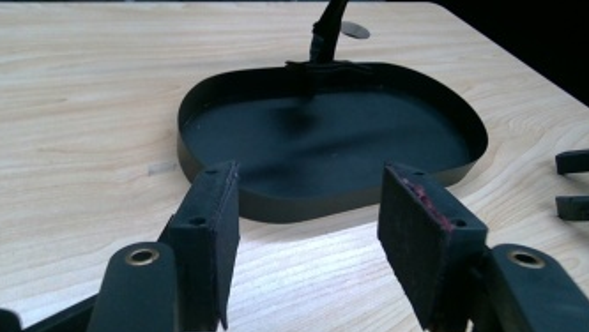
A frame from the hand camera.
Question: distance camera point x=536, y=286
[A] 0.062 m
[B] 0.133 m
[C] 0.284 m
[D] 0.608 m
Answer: A

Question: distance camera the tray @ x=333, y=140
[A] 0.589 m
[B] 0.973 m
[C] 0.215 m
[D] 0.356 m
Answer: D

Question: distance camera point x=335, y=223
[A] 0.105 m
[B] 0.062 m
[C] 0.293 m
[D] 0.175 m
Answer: C

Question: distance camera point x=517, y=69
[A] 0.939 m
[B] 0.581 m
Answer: B

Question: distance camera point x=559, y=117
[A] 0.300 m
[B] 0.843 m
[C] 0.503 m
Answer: C

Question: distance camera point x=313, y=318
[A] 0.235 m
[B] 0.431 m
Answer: A

